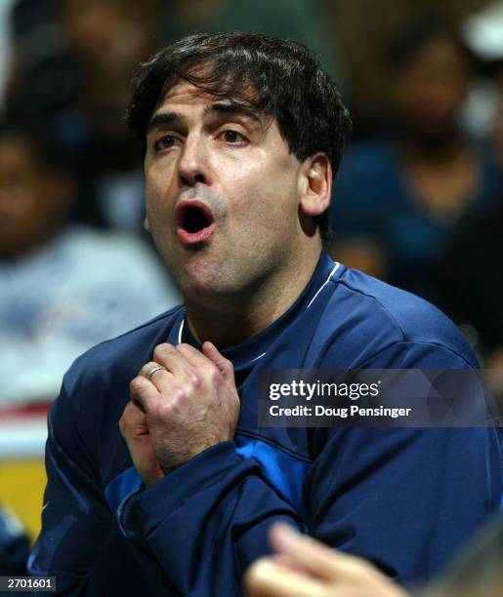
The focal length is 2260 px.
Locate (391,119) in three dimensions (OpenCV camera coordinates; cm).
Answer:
(54, -69, 870)

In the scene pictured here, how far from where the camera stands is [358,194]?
816 centimetres

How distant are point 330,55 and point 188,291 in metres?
5.34

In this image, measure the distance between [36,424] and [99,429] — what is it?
10.6ft

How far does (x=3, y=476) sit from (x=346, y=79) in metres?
3.16

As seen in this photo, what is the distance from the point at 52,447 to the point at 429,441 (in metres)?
1.05

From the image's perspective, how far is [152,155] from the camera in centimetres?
410

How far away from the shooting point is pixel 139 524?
12.0 feet

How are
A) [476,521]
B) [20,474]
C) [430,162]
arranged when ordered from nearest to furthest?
[476,521] < [20,474] < [430,162]

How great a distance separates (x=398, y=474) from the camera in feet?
11.2

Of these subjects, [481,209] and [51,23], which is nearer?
[481,209]

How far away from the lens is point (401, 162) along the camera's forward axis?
27.2ft

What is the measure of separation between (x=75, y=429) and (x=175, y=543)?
0.79 m

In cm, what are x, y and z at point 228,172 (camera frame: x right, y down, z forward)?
(-4, -22, 385)

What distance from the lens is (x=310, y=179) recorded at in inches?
163

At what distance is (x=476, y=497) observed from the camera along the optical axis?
11.1ft

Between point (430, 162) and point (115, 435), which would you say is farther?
point (430, 162)

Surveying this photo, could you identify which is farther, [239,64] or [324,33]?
[324,33]

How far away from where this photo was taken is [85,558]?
405 centimetres

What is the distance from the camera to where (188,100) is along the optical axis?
3961mm

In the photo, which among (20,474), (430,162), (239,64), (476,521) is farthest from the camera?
(430,162)

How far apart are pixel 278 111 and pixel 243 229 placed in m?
0.24

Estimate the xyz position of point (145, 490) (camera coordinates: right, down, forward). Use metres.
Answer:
(-0.17, 0.31, 3.70)
